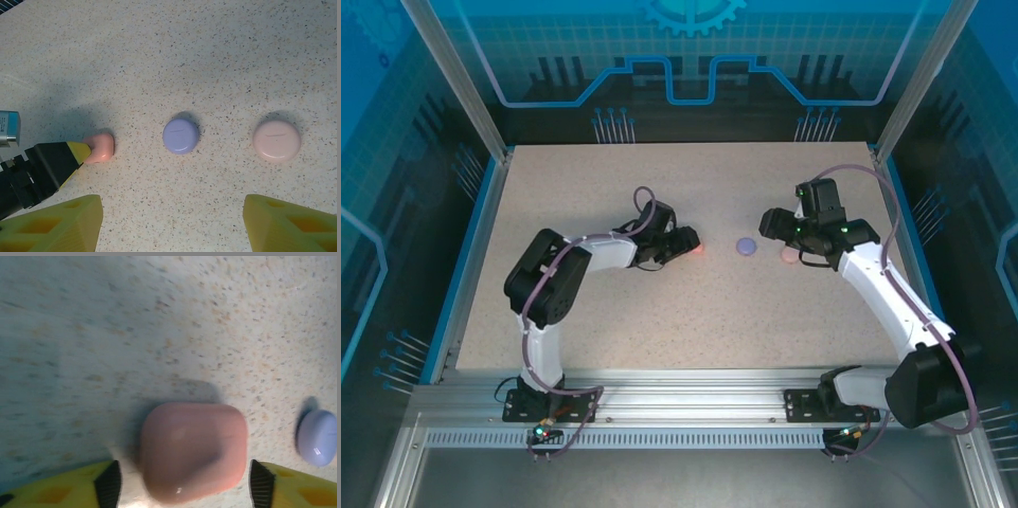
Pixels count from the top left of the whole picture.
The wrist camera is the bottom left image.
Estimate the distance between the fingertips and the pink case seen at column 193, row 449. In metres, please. about 0.010 m
